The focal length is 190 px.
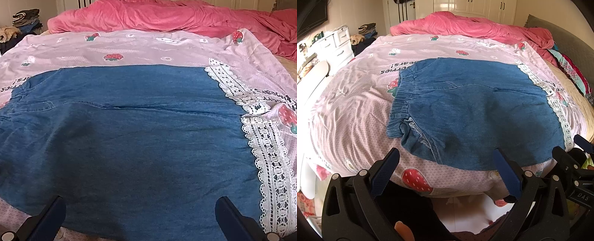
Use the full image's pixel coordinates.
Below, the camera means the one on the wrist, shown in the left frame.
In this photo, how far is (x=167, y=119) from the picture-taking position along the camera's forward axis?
27.0cm

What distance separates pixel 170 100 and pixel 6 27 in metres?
1.94

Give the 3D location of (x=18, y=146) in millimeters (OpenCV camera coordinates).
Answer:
(-186, 31, 215)

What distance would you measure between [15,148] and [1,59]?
0.67 metres

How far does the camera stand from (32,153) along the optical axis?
0.21 m

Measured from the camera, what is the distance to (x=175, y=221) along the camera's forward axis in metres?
0.16

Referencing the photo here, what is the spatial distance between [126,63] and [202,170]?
36.2cm

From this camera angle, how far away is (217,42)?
2.142 feet

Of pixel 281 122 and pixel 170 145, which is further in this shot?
pixel 281 122

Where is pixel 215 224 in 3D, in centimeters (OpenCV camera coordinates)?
(7.3, 10.6, 16.2)

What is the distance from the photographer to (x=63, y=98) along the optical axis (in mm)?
308

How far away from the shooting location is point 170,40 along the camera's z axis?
66.5 cm

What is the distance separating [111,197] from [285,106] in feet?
1.30

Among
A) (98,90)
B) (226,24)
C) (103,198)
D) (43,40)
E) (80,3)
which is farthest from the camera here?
(80,3)

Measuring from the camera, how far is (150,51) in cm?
54.6

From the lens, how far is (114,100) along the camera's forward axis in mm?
299

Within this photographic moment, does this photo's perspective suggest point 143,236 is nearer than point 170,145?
Yes
